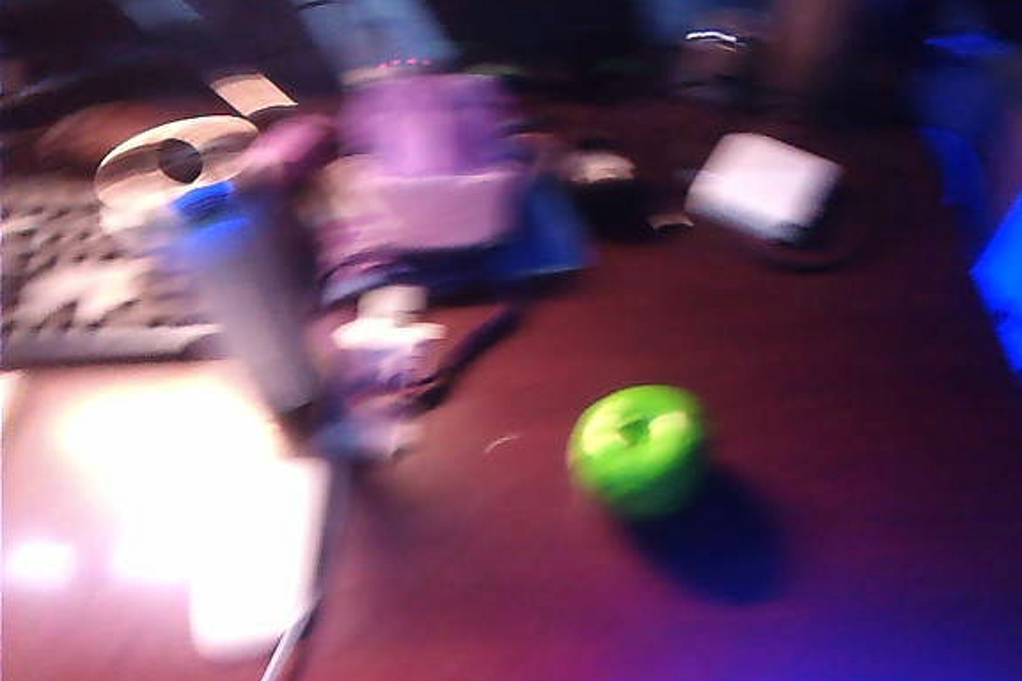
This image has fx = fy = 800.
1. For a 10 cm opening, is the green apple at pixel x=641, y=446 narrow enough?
Yes.
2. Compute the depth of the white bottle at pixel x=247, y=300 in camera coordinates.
46.8 cm.
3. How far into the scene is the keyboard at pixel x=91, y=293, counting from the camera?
58.7 cm.
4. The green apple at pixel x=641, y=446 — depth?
47.2 cm.
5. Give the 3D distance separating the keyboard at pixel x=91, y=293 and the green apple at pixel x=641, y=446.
42.0 cm.
